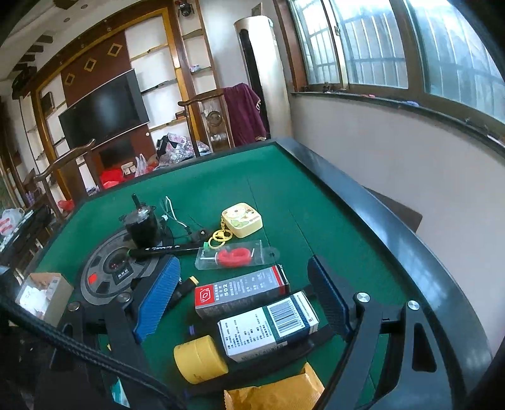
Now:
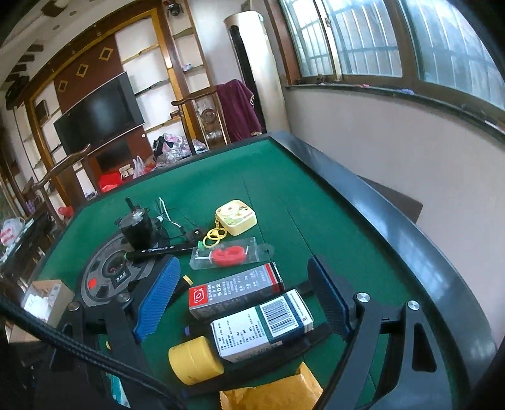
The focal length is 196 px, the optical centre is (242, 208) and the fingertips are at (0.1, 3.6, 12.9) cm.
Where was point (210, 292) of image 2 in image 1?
[217, 292]
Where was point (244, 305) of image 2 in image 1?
[250, 305]
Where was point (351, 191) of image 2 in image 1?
[354, 199]
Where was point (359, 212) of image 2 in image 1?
[361, 219]
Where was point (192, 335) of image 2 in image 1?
[197, 334]
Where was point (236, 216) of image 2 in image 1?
[242, 219]
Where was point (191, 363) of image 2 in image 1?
[197, 361]
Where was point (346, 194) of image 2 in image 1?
[349, 202]
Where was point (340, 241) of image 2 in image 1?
[343, 247]
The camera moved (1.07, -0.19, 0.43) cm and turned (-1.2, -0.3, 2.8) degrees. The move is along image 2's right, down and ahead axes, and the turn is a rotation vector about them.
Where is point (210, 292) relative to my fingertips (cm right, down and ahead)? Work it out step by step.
Same point in image 1: (217, 292)
Lens distortion: small
With the camera's turn undone = (217, 292) rotated by (1.2, 0.3, -2.8) degrees = (222, 288)
Shift in x = 222 − 210 = 12 px
Pixels from centre = 222 − 242 = -20 px
Depth = (focal length × move right − pixels from centre × move ahead) ÷ shift = (196 × 1.07 − (-20) × 0.43) ÷ 12 = (209.72 − (-8.6)) ÷ 12 = 218.32 ÷ 12 = 18.2 cm
Right of the camera ≈ -3.2 cm
Down from the camera ≈ 8.5 cm
Offset = (right, down, depth) − fingertips = (-3.2, 8.5, 18.2) − (0.1, 3.6, 12.9) = (-3.3, 4.9, 5.3) cm
Between the fingers? no
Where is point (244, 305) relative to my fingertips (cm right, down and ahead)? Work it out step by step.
Same point in image 1: (250, 305)
Lens distortion: too large to triangulate
Depth by eye ≈ 16.8 cm
Right of the camera ≈ 0.1 cm
Down from the camera ≈ 9.1 cm
Offset = (right, down, depth) − fingertips = (0.1, 9.1, 16.8) − (0.1, 3.6, 12.9) = (0.0, 5.5, 3.9) cm
Between the fingers? no
